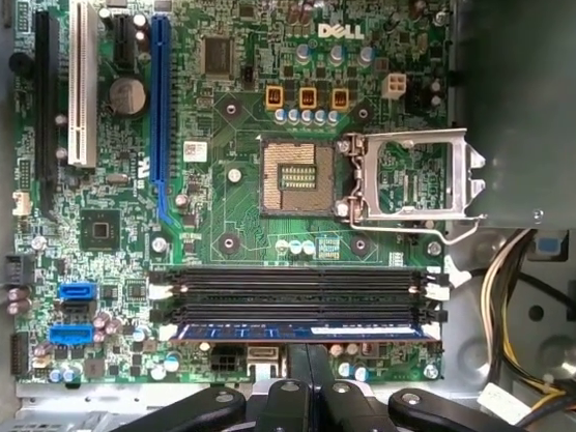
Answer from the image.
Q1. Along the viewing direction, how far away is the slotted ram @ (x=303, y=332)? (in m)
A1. approx. 0.215 m

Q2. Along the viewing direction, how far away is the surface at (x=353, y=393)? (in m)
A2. approx. 0.113 m

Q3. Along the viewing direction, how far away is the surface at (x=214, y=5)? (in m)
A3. approx. 0.232 m

